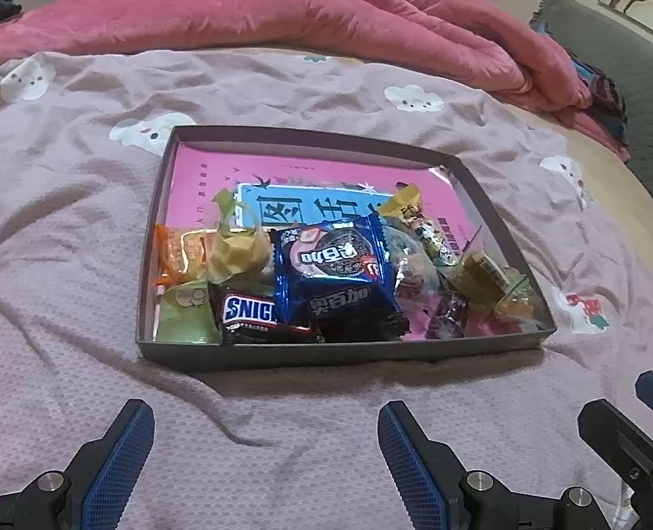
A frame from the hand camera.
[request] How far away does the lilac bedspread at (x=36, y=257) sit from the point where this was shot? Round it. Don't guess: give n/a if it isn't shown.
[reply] 21 centimeters.
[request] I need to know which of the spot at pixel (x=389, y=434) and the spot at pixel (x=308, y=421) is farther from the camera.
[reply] The spot at pixel (x=308, y=421).
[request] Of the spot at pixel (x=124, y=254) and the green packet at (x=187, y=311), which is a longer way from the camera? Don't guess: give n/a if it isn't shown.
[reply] The spot at pixel (x=124, y=254).
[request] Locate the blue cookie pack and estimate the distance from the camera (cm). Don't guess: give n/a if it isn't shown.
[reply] (x=329, y=269), 20 centimeters
